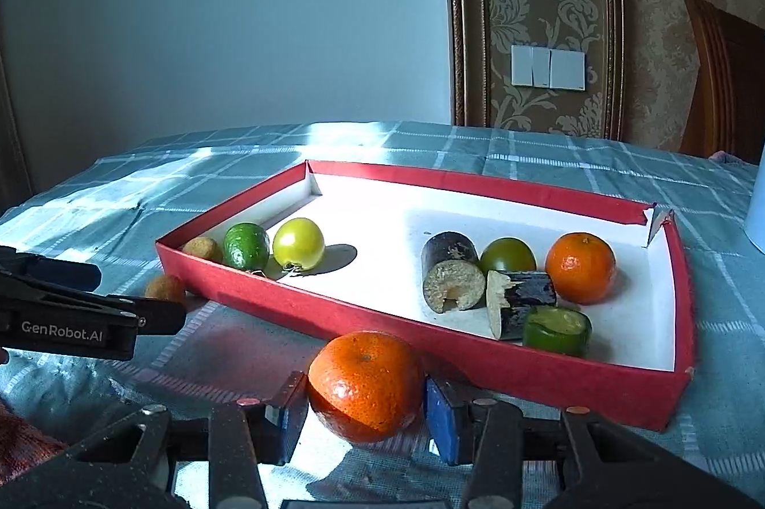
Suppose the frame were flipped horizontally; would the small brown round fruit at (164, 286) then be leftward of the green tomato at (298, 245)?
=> no
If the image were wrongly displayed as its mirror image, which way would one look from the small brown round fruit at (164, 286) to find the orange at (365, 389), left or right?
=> left
